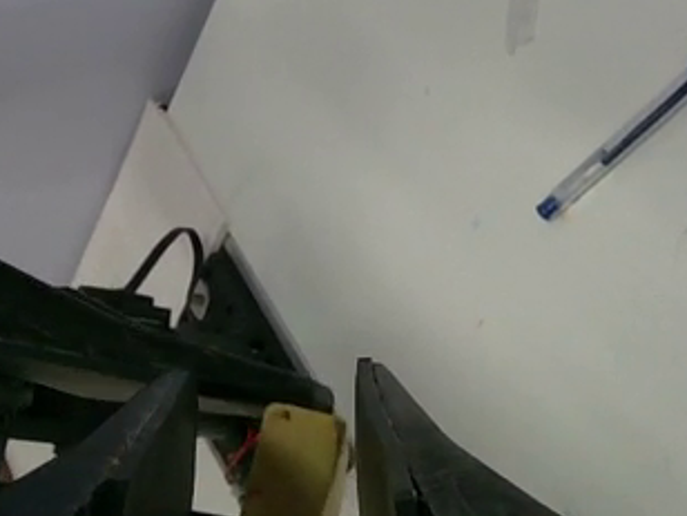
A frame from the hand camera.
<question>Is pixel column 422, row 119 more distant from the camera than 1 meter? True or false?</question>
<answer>false</answer>
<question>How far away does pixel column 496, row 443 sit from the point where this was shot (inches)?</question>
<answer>Maybe 15.1 inches.</answer>
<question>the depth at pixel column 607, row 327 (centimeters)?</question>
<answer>Its depth is about 34.8 centimeters.</answer>
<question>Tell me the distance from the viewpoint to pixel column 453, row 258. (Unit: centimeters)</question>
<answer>Around 41.9 centimeters.</answer>
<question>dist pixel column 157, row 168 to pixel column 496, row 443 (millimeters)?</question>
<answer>400 millimeters or so.</answer>
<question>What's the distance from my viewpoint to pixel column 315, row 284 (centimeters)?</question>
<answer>Close to 50.4 centimeters.</answer>
